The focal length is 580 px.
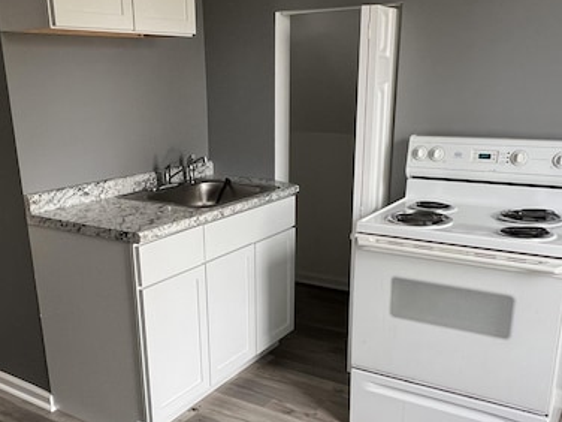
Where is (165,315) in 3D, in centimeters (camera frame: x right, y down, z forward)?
(-46, 42, 230)

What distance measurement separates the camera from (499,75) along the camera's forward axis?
8.60 ft

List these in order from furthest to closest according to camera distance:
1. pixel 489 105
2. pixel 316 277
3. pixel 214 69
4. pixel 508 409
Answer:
pixel 316 277 → pixel 214 69 → pixel 489 105 → pixel 508 409

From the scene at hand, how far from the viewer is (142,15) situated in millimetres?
2415

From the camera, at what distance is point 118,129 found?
2799 millimetres

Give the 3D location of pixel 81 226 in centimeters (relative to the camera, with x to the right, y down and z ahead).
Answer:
(-77, 6, 223)

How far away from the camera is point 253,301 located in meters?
2.86

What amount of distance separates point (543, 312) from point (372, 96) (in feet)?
4.00

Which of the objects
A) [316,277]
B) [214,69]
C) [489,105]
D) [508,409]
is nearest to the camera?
[508,409]

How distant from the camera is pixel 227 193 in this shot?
324 centimetres

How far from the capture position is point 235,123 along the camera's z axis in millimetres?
3345

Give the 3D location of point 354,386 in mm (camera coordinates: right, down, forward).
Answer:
(316, 750, 2435)

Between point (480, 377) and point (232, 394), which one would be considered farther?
point (232, 394)

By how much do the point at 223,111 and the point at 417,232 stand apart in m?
1.59

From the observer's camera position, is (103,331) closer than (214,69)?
Yes

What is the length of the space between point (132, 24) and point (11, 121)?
0.61 meters

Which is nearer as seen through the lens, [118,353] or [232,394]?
[118,353]

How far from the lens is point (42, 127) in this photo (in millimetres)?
2403

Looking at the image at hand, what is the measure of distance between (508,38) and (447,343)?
1.33 metres

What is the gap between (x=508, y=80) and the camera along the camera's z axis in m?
2.61

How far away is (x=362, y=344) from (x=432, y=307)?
0.34 meters

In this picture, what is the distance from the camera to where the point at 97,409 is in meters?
2.43

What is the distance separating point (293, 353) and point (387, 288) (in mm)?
1090
